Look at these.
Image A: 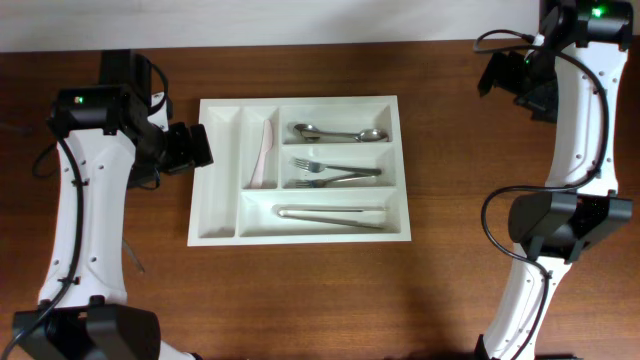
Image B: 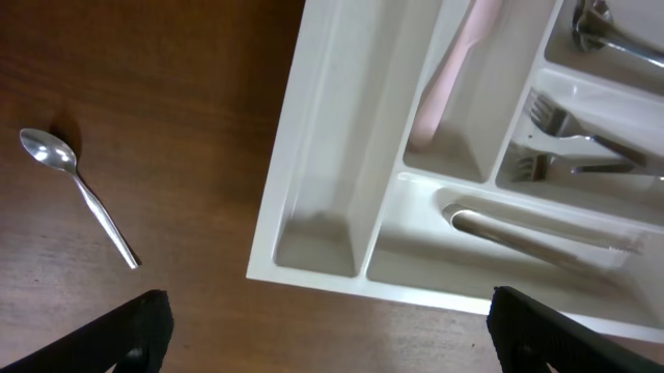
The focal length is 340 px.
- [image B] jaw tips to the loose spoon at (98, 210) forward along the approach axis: 179 millimeters
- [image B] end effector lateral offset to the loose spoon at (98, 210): 202 millimeters to the left
